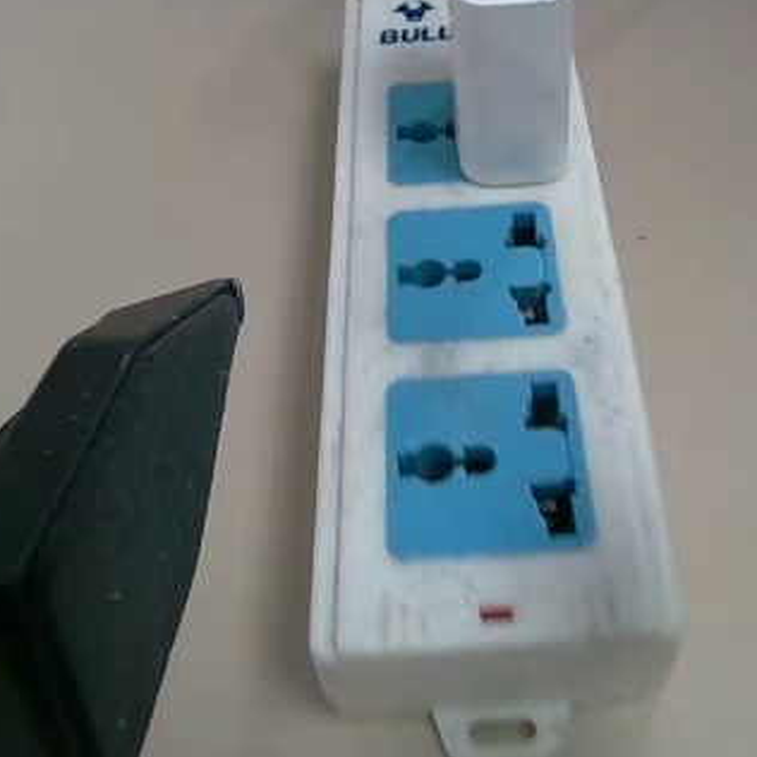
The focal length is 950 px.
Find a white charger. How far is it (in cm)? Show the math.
Pixel: (509, 37)
Edge pixels: (456, 43), (571, 39)
Size in pixels = √((571 - 456)² + (43 - 39)²) = 115 px
True size ≈ 2.1 cm
Distance from the camera = focal length · true size / size in pixels = 950 · 2.1 / 115 = 17.3 cm
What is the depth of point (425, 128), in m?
0.211
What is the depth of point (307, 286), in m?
0.222
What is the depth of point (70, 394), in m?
0.072
